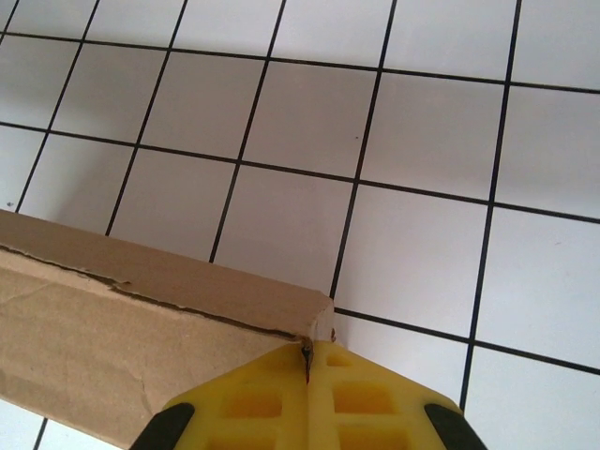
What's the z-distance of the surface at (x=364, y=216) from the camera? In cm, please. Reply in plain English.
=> Looking through the camera, the surface at (x=364, y=216) is about 28.3 centimeters away.
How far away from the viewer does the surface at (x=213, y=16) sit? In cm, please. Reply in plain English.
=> The surface at (x=213, y=16) appears at a camera distance of 35.0 centimeters.
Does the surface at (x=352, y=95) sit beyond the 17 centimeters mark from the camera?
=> Yes
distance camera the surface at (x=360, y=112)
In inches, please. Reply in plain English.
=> The surface at (x=360, y=112) appears at a camera distance of 11.9 inches.
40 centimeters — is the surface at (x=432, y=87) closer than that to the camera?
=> Yes
